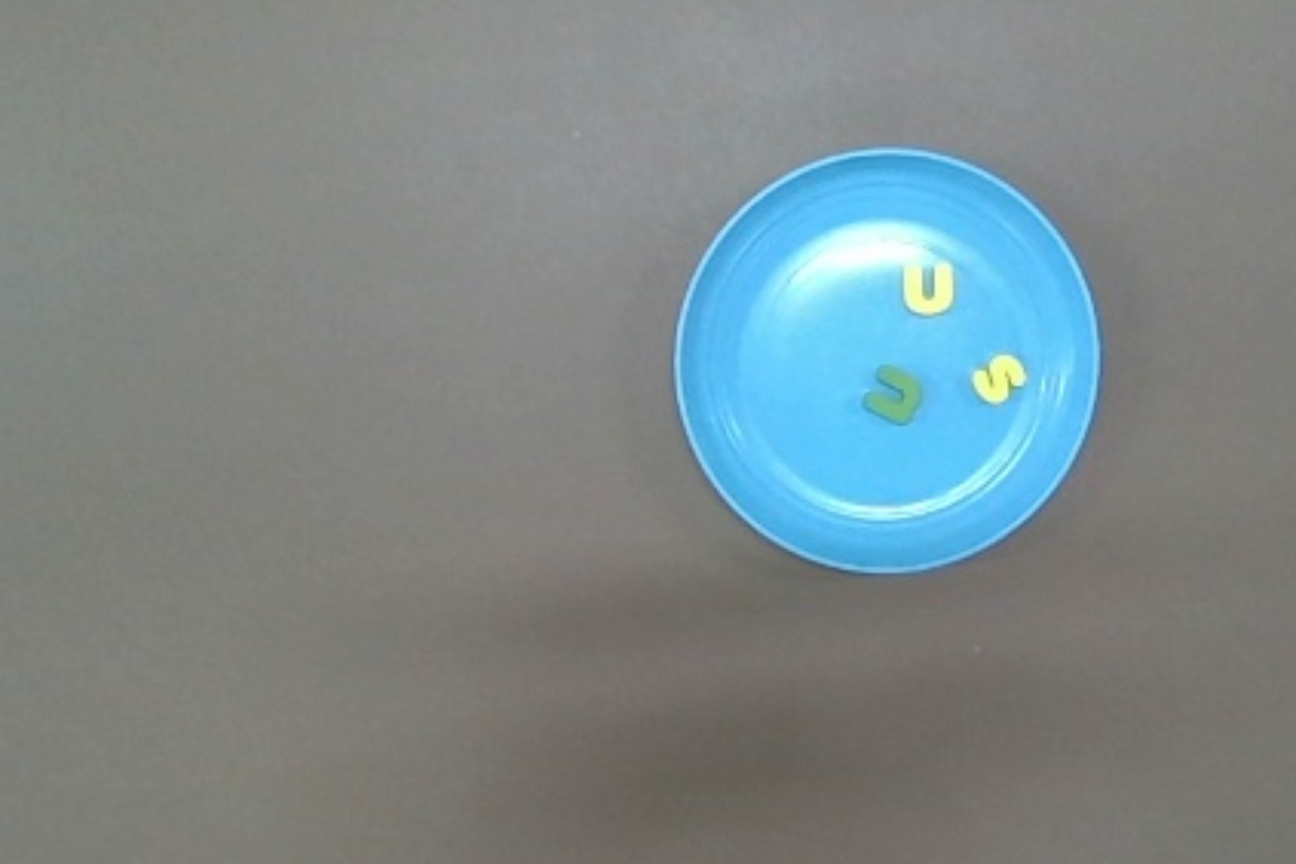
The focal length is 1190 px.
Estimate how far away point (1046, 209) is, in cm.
56.7
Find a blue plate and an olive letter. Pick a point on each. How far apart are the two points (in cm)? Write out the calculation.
Blue plate: pixel (795, 445), depth: about 57.4 cm
Olive letter: pixel (893, 390), depth: about 57.2 cm
Gap in the image plane: about 5.4 cm
Depth gap = 57.4 - 57.2 = 0.2 cm
Total distance = sqrt(gap in the image plane^2 + depth gap^2) = sqrt(5.4^2 + 0.2^2) = 5.4 cm
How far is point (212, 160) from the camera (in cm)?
56.1
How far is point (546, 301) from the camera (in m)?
0.572
